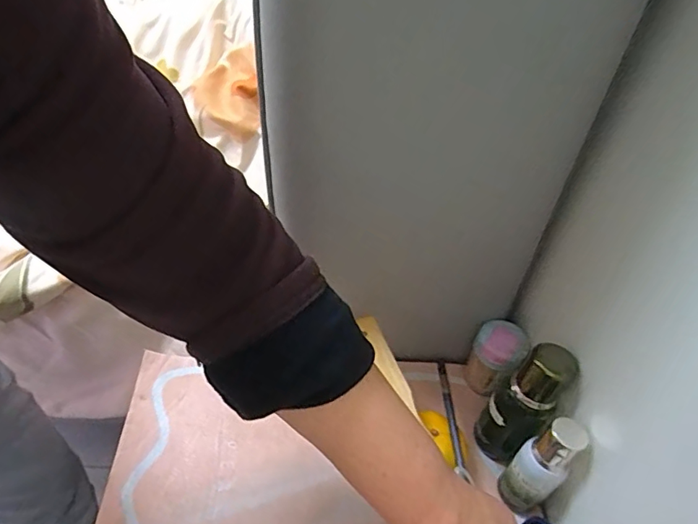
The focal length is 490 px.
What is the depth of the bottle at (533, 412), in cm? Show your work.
Opposite edges: (572, 353), (481, 451)
Real size ≈ 11.8 cm
Size in pixels = √((572 − 481)² + (451 − 353)²) = 134 px
Depth = focal length × real size / size in pixels = 490 × 11.8 / 134 = 43.1 cm
